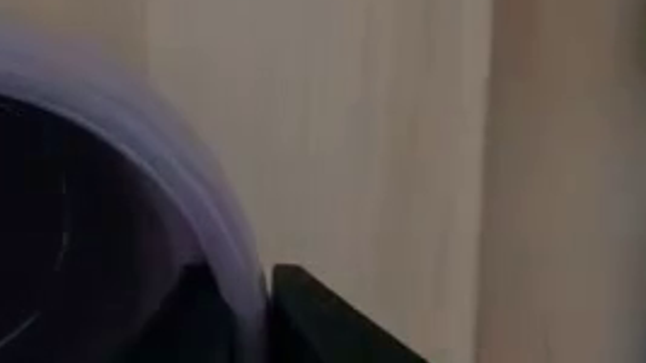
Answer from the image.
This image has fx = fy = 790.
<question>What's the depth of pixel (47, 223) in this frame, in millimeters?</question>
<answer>132 mm</answer>
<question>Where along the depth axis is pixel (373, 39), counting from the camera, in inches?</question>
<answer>8.2 in</answer>
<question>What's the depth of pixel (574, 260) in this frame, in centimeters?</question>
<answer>29.4 cm</answer>
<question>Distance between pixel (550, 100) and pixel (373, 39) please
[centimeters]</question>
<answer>9.6 cm</answer>
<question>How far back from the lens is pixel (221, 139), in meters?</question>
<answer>0.195 m</answer>
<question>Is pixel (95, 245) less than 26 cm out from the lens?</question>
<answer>Yep</answer>
